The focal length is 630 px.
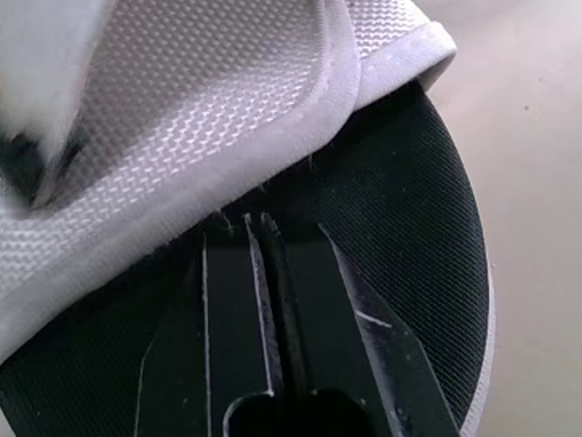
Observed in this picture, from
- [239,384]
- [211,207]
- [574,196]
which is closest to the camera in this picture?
[239,384]

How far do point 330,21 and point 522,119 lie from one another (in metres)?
0.069

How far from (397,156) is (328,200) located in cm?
1.6

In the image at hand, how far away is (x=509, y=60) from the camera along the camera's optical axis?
162 mm

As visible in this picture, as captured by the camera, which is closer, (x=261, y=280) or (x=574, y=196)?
(x=261, y=280)

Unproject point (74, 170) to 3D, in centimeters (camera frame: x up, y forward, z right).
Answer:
(0.7, 8.6, -3.1)

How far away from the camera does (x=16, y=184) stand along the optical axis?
0.086 meters

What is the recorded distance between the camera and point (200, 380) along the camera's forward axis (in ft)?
0.203

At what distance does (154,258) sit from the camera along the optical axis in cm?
9.5

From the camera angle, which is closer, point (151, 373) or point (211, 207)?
point (151, 373)

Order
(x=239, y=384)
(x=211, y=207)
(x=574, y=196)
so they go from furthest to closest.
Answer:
(x=574, y=196) → (x=211, y=207) → (x=239, y=384)

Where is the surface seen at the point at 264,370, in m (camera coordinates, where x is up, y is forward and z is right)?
(-0.015, 0.063, -0.003)

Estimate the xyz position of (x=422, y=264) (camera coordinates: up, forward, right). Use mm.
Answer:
(-7, 103, 21)

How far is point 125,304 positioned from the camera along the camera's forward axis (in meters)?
0.092

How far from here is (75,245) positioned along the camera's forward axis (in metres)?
0.084

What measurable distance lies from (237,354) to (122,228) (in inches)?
1.15

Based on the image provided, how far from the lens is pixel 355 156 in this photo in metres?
0.111

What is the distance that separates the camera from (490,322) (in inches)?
4.15

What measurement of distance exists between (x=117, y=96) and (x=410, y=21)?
0.174 feet

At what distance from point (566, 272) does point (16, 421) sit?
104 millimetres

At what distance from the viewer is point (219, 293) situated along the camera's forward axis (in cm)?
7.1

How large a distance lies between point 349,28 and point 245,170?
0.032 meters

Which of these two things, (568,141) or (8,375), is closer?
(8,375)
